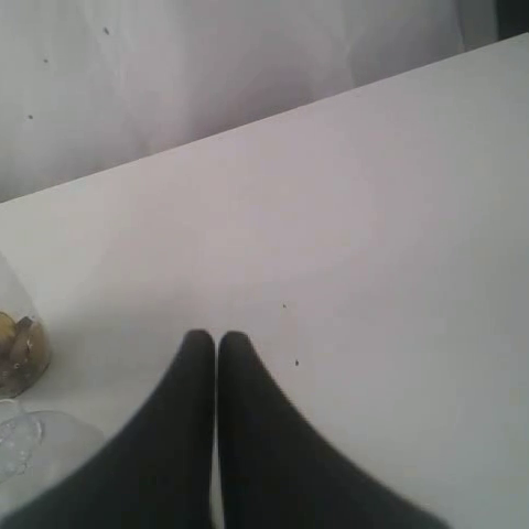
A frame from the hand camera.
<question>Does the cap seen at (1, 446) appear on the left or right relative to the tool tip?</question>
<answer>Easy: left.</answer>
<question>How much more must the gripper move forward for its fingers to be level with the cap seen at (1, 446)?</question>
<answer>Looks like 21.0 cm.</answer>
